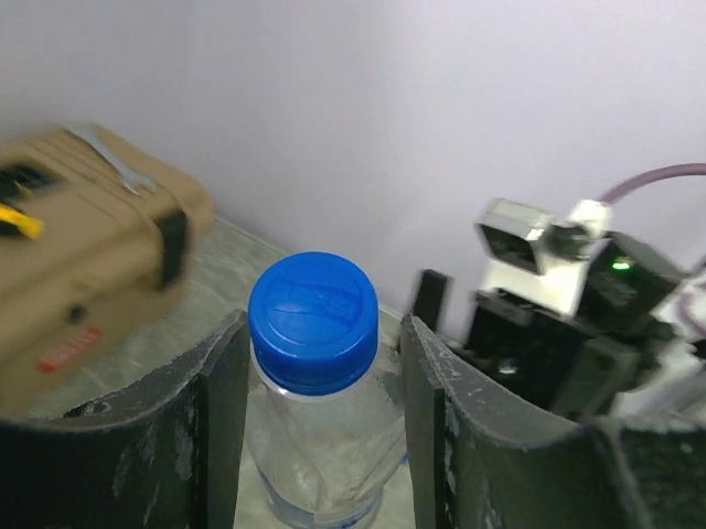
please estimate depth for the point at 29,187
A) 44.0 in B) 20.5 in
B)
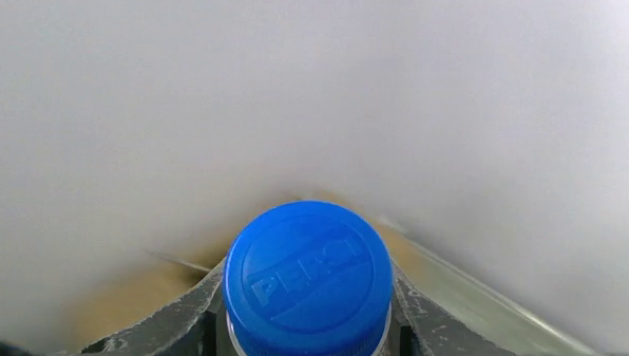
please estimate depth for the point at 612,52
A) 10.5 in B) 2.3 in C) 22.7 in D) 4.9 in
C)
